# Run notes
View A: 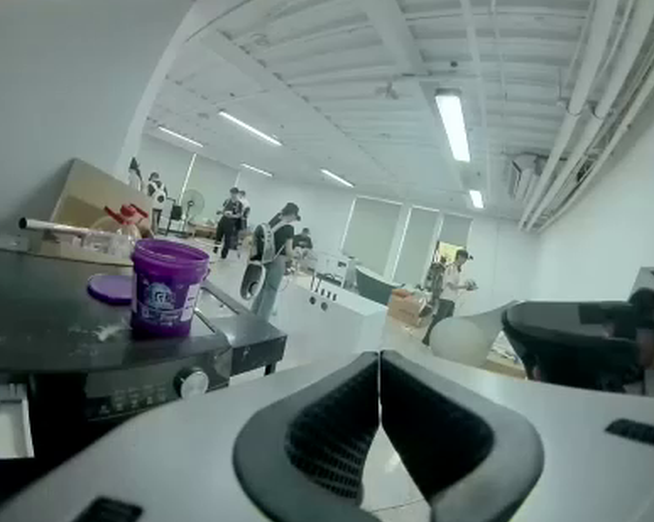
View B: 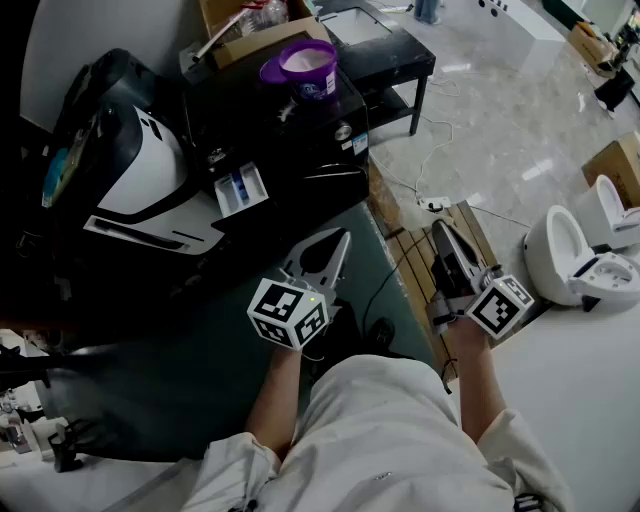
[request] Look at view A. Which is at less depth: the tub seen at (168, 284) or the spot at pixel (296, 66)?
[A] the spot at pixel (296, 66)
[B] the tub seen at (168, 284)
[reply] B
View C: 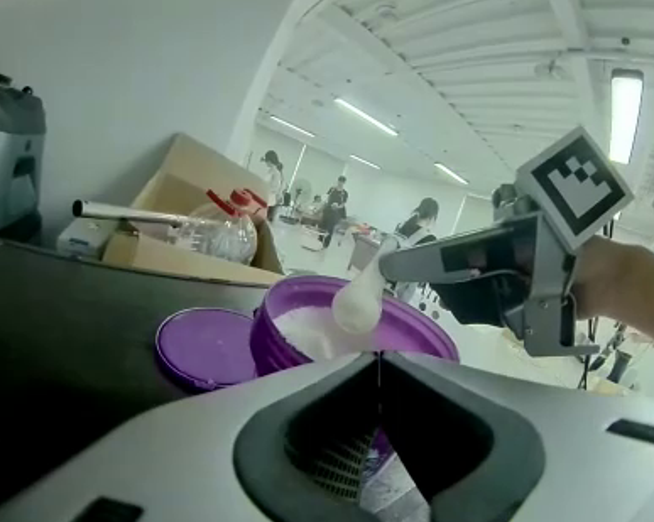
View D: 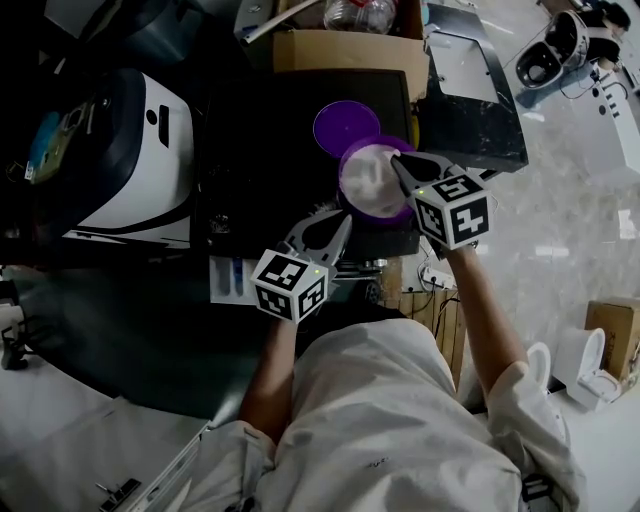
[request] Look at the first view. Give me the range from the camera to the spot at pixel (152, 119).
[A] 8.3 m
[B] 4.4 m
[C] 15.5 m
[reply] B
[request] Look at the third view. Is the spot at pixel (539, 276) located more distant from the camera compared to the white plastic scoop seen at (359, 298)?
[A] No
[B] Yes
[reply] A
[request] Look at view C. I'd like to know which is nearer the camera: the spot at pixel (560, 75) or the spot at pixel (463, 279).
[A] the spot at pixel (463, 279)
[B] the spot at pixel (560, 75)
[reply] A
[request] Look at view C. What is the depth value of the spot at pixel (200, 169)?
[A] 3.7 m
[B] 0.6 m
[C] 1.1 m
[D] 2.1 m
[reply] C
